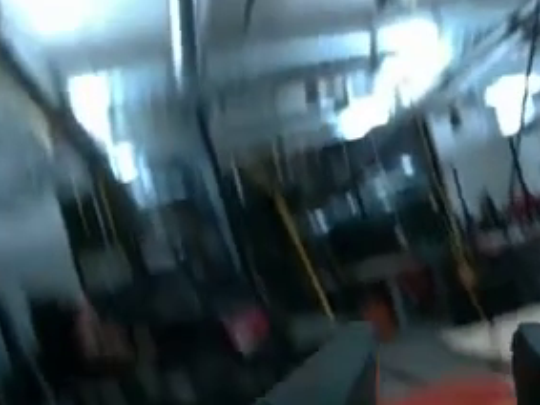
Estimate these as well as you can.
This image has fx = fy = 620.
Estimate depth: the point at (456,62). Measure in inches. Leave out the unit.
214.9
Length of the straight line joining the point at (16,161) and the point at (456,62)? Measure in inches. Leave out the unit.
143.5
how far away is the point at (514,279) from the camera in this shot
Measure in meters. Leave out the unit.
5.099
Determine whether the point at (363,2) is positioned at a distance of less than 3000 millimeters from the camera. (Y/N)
N.
